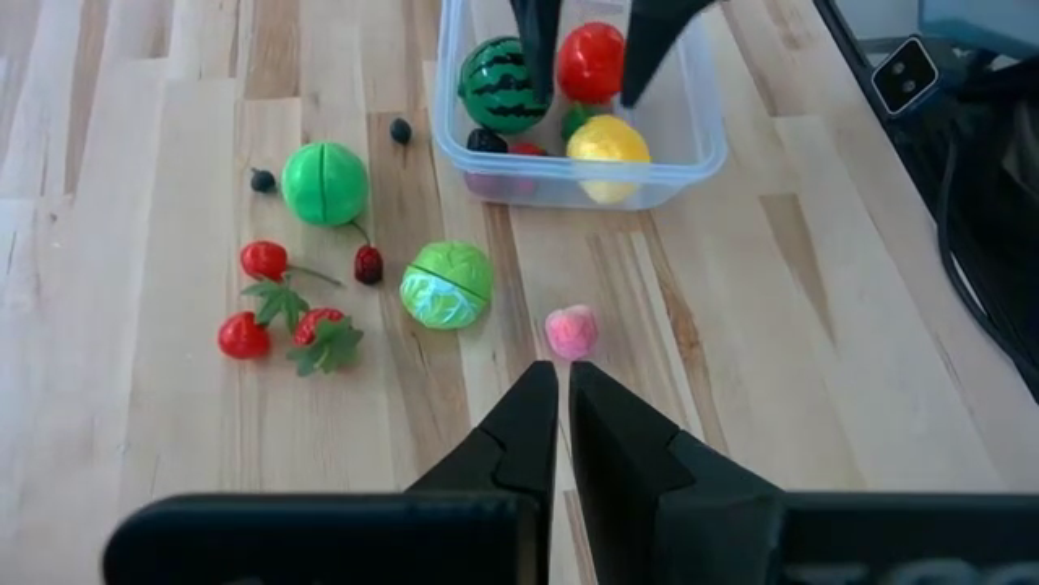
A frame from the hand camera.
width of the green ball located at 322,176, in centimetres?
approximately 4.7 cm

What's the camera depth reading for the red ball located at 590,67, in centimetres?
approximately 34.0 cm

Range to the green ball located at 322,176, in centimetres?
approximately 29.8 cm

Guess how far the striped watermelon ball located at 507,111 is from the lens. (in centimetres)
approximately 33.9 cm

